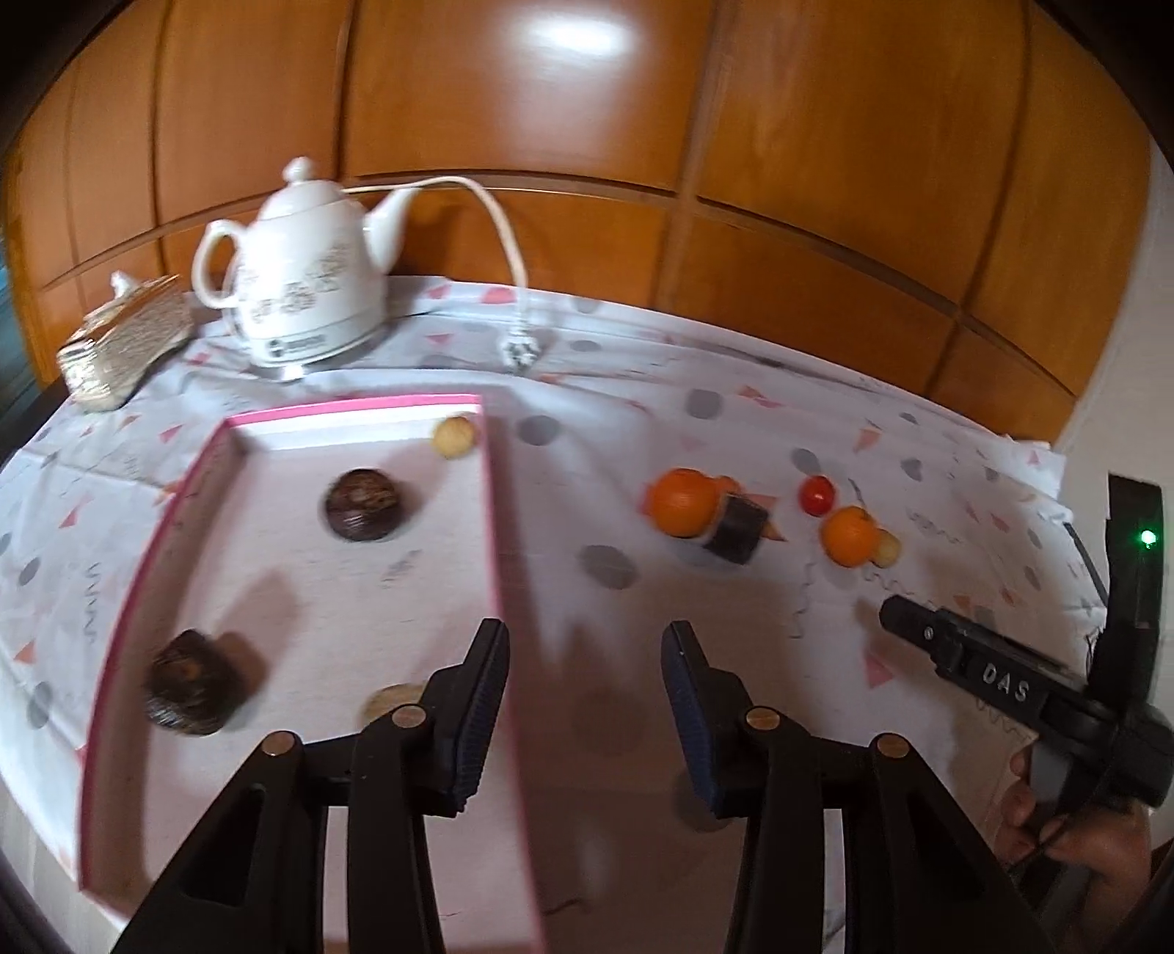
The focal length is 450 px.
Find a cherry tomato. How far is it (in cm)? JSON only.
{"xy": [817, 494], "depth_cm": 28.1}
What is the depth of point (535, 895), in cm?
10.6
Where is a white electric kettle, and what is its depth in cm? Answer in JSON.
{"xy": [304, 282], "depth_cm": 27.8}
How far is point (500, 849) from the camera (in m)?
0.123
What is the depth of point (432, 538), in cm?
22.0
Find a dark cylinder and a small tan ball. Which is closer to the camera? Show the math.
Dark cylinder: pixel (736, 529), depth: about 22.6 cm
Small tan ball: pixel (456, 436), depth: about 25.8 cm
Comparison: 22.6 < 25.8
Closer: dark cylinder
